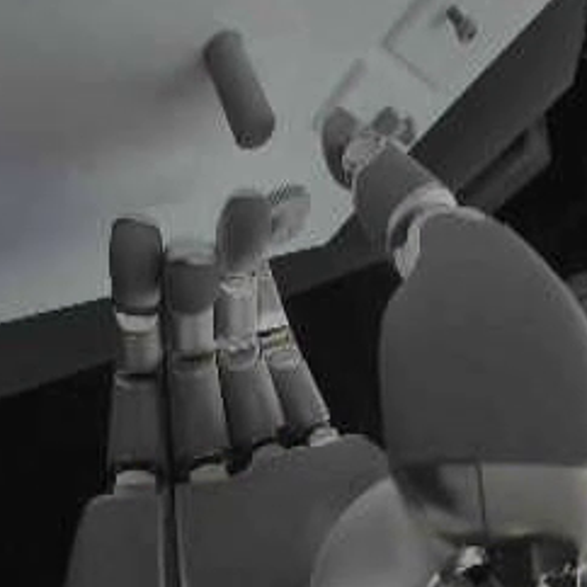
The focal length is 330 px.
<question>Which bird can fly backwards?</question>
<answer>Hummingbirds can fly backwards.</answer>
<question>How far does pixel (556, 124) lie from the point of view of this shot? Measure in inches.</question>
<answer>81.8</answer>
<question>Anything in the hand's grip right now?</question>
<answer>No, nothing gripped</answer>
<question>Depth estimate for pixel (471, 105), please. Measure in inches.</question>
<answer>12.4</answer>
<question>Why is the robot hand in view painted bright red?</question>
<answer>It isn't red, the hand is grey with lighter joints.</answer>
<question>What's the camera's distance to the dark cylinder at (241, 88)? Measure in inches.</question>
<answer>4.1</answer>
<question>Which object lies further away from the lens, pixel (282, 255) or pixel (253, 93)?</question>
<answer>pixel (282, 255)</answer>
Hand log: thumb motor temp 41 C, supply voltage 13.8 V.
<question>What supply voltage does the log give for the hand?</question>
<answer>13.8 V</answer>
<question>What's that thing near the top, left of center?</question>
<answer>It's a plain dark grey cylinder with rounded edges.</answer>
